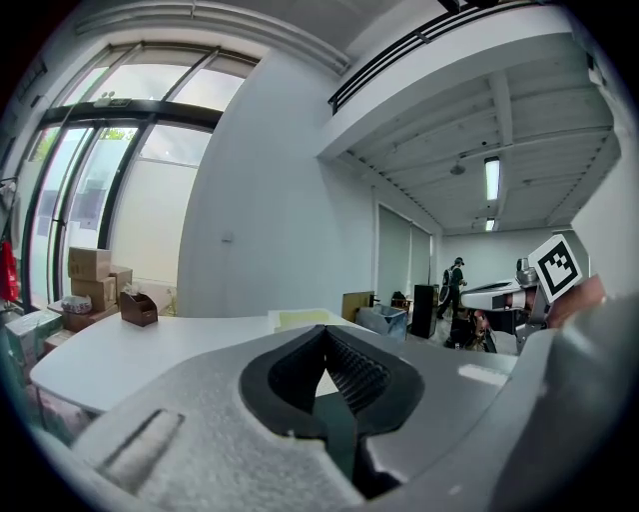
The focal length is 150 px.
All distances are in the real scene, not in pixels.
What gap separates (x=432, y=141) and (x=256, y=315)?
283.3 centimetres

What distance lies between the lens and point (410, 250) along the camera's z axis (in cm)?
354.1

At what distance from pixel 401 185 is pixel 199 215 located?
3.138 metres

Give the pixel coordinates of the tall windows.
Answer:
[90,189]

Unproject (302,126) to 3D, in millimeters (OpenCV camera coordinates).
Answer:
(-255, -1636, 1603)

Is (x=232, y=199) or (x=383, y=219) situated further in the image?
(x=383, y=219)

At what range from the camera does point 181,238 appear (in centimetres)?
92.6

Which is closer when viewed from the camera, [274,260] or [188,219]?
[188,219]

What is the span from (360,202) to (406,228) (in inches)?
79.29

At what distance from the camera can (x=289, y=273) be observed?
1.474 metres

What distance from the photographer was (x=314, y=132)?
5.601 ft

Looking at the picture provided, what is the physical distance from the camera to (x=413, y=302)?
8.984ft

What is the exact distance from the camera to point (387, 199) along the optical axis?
272.1cm

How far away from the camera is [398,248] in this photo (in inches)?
124.02

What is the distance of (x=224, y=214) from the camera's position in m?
1.140

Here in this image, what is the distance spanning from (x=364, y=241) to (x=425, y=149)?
157.5cm

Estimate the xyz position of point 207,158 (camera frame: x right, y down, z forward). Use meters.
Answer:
(-1.024, -0.846, 1.023)
